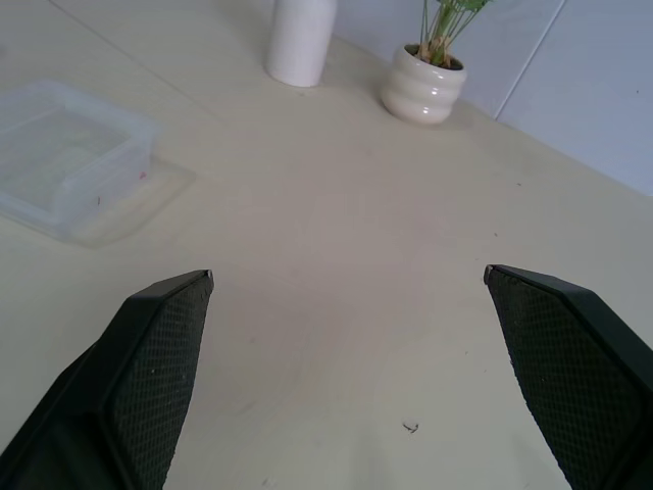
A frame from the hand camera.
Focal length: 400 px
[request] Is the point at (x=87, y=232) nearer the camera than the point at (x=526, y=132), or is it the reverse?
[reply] The point at (x=87, y=232)
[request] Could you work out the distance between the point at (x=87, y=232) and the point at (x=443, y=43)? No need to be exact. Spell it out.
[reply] Fifty centimetres
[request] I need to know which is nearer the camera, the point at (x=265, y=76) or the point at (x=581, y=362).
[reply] The point at (x=581, y=362)
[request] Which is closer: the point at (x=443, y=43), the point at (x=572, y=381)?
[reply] The point at (x=572, y=381)
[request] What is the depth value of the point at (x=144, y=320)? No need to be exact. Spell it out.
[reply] Seven centimetres
